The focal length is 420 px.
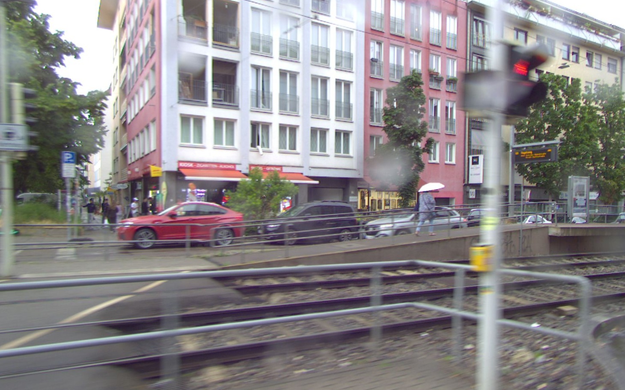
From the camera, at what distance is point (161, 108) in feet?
68.6

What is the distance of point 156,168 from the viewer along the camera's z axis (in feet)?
68.7

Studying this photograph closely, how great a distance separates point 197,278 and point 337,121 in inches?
743

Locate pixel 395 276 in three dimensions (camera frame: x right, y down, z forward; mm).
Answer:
(1867, 1761, 9465)

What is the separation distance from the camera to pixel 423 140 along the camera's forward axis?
29.7 m

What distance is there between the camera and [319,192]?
27814 mm

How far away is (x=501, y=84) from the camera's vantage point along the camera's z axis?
318cm

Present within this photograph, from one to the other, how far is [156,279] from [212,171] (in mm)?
12931

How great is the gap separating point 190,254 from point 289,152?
43.9 ft

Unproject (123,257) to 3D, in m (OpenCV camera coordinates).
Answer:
(-4.73, 1.50, 10.42)

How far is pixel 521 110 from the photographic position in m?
3.29

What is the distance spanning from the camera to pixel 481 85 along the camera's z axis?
3180 millimetres

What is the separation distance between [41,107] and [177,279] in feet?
54.8

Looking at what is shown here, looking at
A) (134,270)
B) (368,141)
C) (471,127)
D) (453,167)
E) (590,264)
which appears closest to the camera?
(471,127)

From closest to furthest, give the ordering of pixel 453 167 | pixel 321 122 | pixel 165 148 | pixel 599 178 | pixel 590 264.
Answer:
pixel 590 264, pixel 165 148, pixel 321 122, pixel 453 167, pixel 599 178

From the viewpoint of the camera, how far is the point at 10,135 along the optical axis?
805cm

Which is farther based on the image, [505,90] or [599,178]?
[599,178]

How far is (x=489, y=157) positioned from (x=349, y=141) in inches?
912

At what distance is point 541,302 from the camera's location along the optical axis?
7.31 metres

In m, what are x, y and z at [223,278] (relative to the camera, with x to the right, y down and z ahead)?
(-1.94, 1.75, 9.11)

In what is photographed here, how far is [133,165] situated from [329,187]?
507 inches

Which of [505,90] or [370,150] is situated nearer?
[505,90]

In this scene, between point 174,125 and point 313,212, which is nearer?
point 313,212
